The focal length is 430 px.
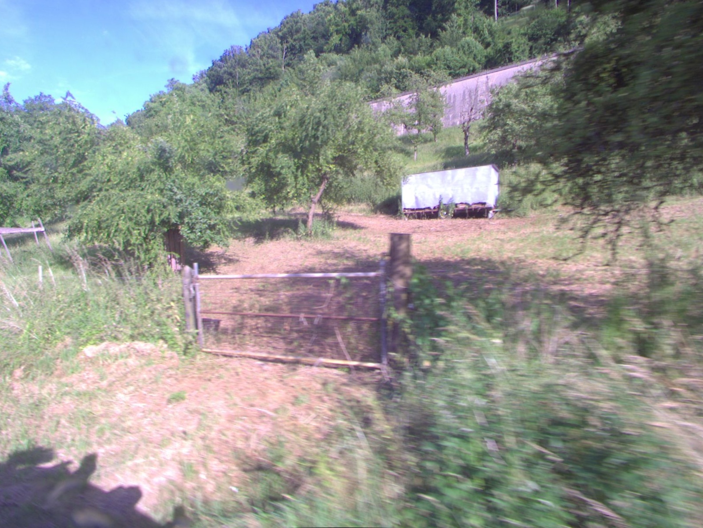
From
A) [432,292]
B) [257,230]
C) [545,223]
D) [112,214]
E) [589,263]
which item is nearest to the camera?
[432,292]

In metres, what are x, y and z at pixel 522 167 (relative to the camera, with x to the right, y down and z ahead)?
(2.40, -1.30, 6.17)

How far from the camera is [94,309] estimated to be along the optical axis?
742cm

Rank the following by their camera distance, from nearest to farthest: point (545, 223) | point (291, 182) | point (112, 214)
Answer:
1. point (112, 214)
2. point (291, 182)
3. point (545, 223)

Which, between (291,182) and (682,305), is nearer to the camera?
(682,305)

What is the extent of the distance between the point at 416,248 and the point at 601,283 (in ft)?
24.6

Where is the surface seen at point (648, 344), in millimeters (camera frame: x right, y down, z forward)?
(2746, 714, 4054)

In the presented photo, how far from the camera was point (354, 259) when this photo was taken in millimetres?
15330

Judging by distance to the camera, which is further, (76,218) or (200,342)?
(76,218)

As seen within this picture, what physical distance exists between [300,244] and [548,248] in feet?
32.9

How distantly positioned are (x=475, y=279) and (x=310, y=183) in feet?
32.9

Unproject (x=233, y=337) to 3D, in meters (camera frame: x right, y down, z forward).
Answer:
(-2.04, 1.22, 7.38)

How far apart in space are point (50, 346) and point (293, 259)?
9.74 meters

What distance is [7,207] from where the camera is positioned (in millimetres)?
21307

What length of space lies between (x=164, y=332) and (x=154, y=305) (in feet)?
2.21

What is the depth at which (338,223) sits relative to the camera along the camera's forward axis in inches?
920

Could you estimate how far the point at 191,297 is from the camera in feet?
21.5

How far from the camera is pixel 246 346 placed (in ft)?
22.6

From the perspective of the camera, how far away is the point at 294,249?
1797 cm

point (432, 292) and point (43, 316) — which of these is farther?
point (43, 316)

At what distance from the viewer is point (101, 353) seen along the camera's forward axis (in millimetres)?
6333

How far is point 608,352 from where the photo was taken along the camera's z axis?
4129mm

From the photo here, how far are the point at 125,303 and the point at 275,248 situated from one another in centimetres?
1162
